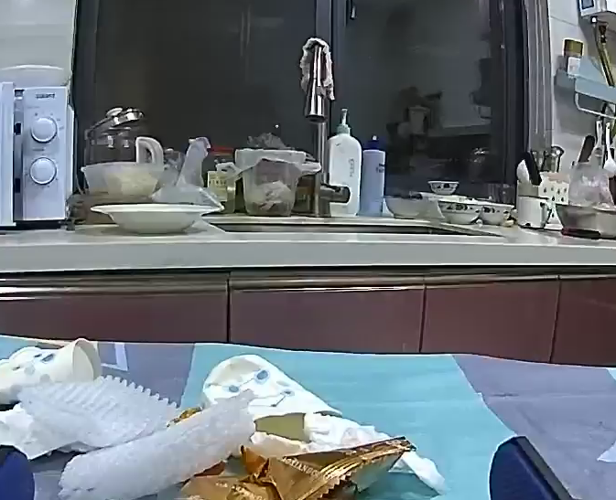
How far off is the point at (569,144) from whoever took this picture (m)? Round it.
1.80
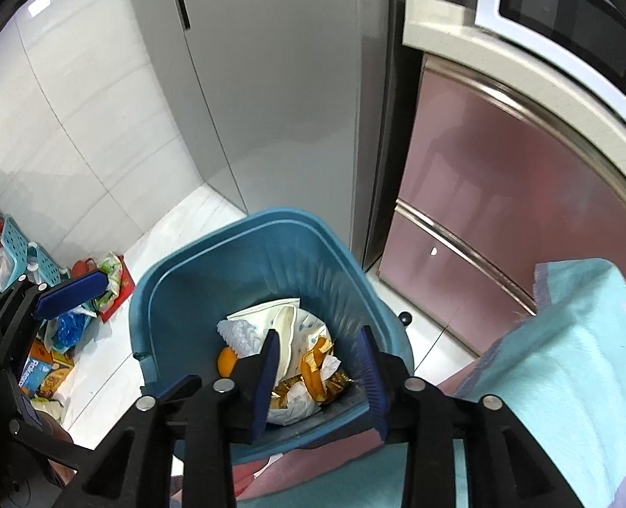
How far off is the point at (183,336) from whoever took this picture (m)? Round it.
0.24
